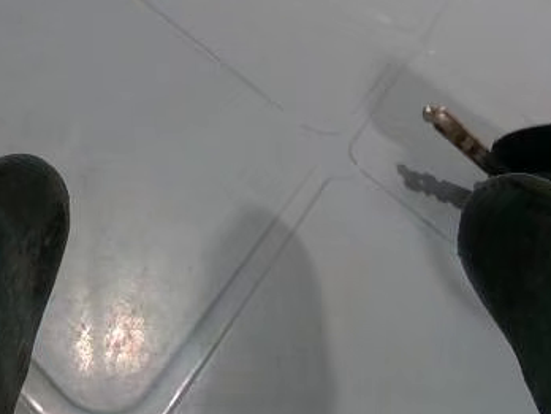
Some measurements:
(1) Does the surface at (239, 21) lie farther from the camera than the surface at (212, 75)?
Solution: Yes.
(2) Estimate the true distance between the surface at (212, 75) and the surface at (269, 21).
Solution: Roughly 54 mm.
(3) How far does the camera sit from the surface at (119, 72)?
Solution: Roughly 178 mm.
(4) For this image, is the camera closer to the surface at (192, 27) or not, when compared with the surface at (333, 192)?
Solution: No.
(5) How do the surface at (269, 21) and the surface at (543, 305) compare, which is closer to the camera?
Solution: The surface at (543, 305).
(6) How far do you reckon the surface at (119, 72) is from the surface at (543, 305)?
Solution: Roughly 131 mm.
